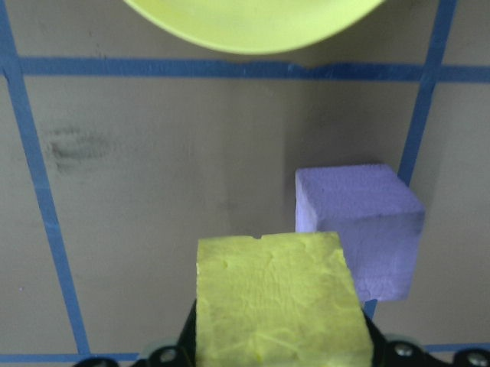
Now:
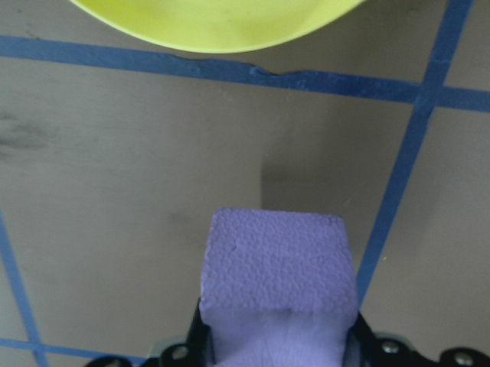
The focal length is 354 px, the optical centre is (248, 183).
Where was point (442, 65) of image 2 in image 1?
[439, 48]
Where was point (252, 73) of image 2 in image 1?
[289, 69]
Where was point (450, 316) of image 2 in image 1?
[464, 266]
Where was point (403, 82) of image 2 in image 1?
[410, 65]
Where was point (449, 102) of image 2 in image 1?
[447, 78]
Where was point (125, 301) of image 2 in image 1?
[176, 295]
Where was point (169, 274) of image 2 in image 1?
hidden
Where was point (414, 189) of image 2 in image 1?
[425, 154]
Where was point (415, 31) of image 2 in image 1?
[416, 24]
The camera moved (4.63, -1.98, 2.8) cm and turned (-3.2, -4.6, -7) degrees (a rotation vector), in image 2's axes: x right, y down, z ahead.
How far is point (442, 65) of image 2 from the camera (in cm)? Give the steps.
Match in image 1: (439, 48)
Lens distortion: small
Without the rotation = (439, 48) rotated by (3.2, 4.6, 7) degrees = (500, 45)
Parallax in x = 500 - 442 = 58 px
Pixels from centre = 500 - 248 = 252 px
Depth = (focal length * move right - pixels from centre * move ahead) / parallax = (354 * 4.63 - 252 * 2.8) / 58 = (1639.02 - 705.6) / 58 = 933.42 / 58 = 16.1 cm
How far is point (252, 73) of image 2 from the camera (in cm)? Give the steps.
Match in image 1: (289, 69)
Lens distortion: small
Without the rotation = (289, 69) rotated by (3.2, 4.6, 7) degrees = (335, 53)
Parallax in x = 335 - 252 = 83 px
Pixels from centre = 335 - 248 = 87 px
Depth = (focal length * move right - pixels from centre * move ahead) / parallax = (354 * 4.63 - 87 * 2.8) / 83 = (1639.02 - 243.6) / 83 = 1395.42 / 83 = 16.8 cm
